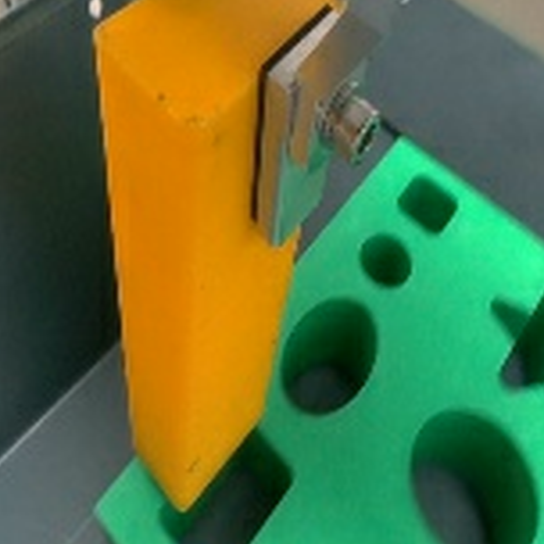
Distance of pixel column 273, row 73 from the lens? 4.5 in.
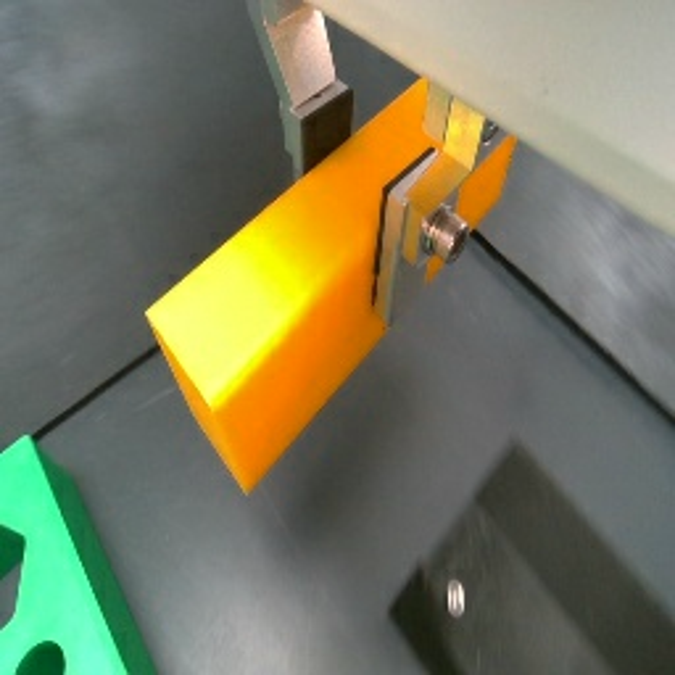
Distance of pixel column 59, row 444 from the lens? 11.0 in.
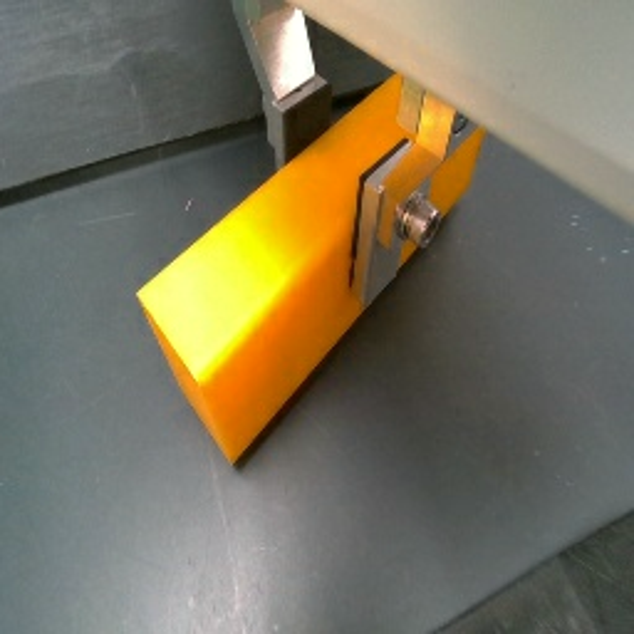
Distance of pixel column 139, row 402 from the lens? 6.2 in.
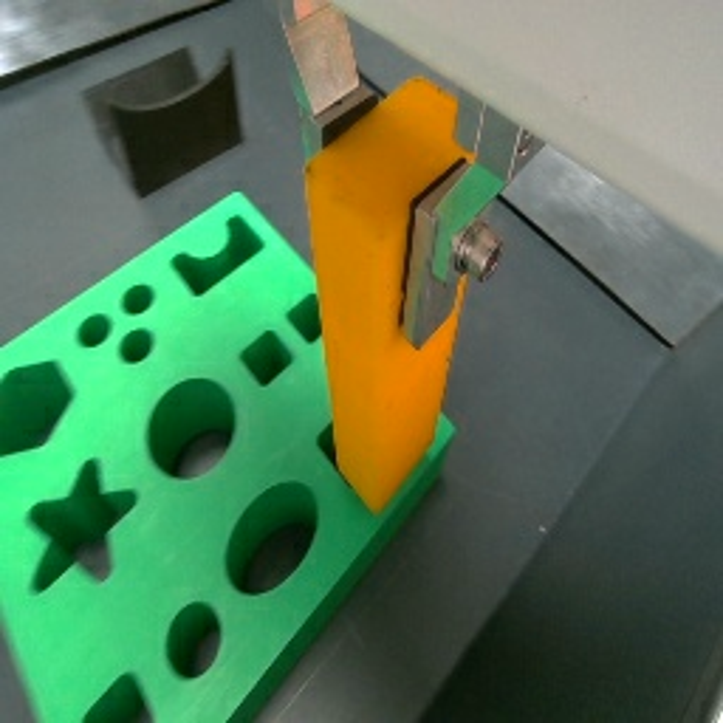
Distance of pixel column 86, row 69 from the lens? 20.7 in.
